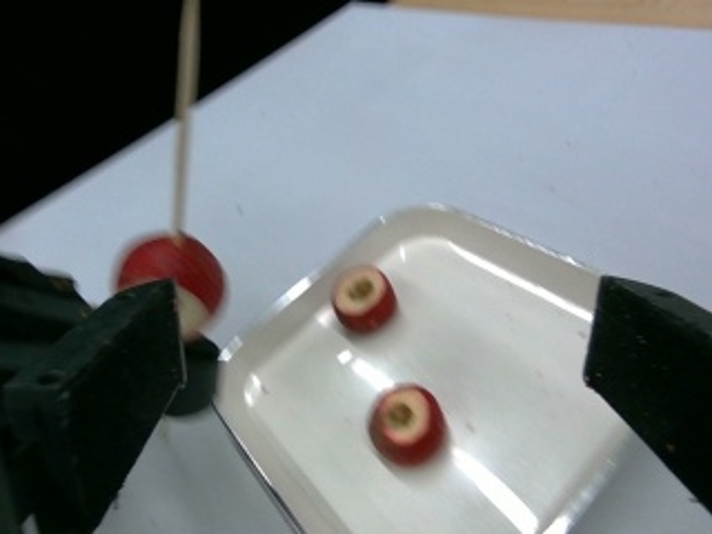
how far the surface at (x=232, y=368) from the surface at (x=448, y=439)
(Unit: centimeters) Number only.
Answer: 10.5
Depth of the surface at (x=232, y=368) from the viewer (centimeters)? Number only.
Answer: 22.9
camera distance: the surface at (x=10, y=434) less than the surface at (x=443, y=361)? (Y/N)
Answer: Y
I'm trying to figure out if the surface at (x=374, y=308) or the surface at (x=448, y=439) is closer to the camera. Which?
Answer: surface at (x=448, y=439)
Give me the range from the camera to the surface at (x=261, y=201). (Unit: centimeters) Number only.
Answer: 34.5
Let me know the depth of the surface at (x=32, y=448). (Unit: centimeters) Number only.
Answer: 5.7
